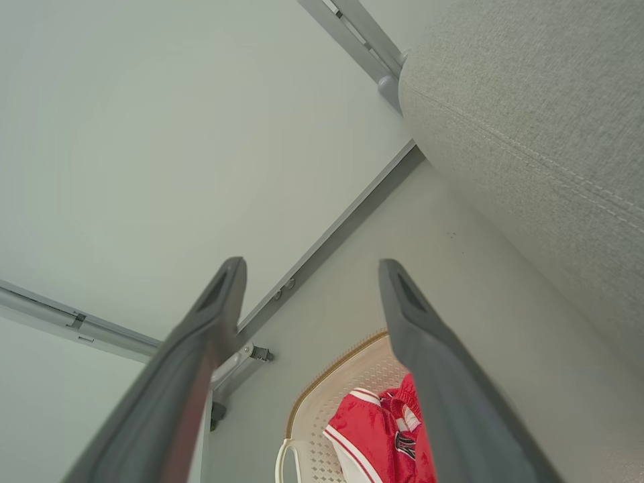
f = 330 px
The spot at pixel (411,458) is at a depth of 45.7 cm.
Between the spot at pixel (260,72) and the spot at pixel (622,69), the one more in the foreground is the spot at pixel (622,69).
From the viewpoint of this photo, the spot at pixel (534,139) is 23.8 cm away.
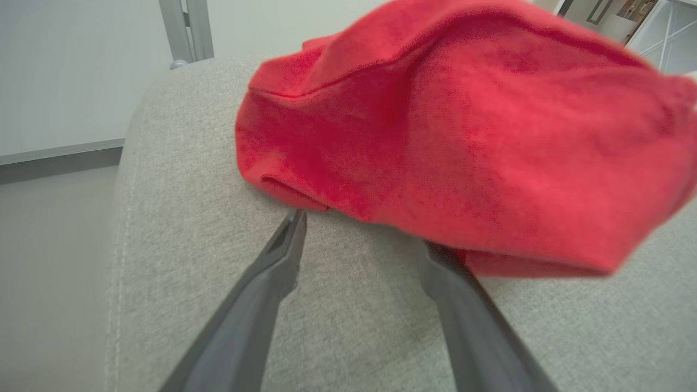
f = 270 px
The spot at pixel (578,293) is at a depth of 12.9 cm.
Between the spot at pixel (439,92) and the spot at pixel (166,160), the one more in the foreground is the spot at pixel (439,92).
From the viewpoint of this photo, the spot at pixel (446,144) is 7.7 cm away.
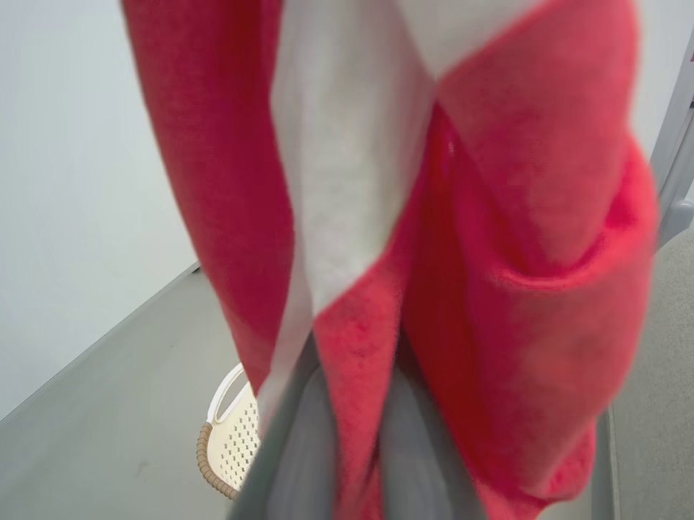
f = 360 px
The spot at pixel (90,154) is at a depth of 63.4 cm.
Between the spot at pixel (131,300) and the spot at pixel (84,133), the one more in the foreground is the spot at pixel (84,133).
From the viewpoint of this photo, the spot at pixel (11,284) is 55.8 cm away.
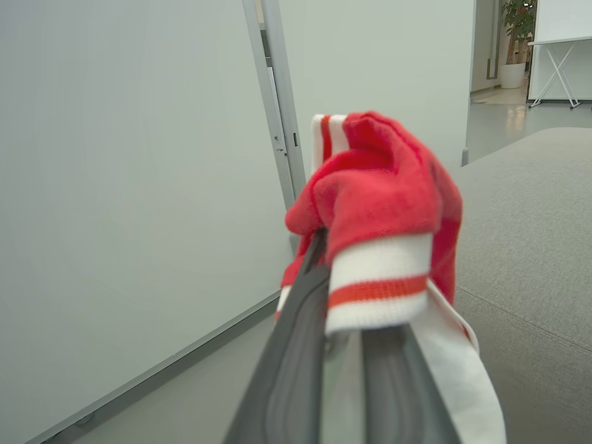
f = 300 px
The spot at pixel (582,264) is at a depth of 36.2 cm.
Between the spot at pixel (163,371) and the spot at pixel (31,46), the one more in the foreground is the spot at pixel (31,46).
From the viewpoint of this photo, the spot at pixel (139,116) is 58.2 cm away.
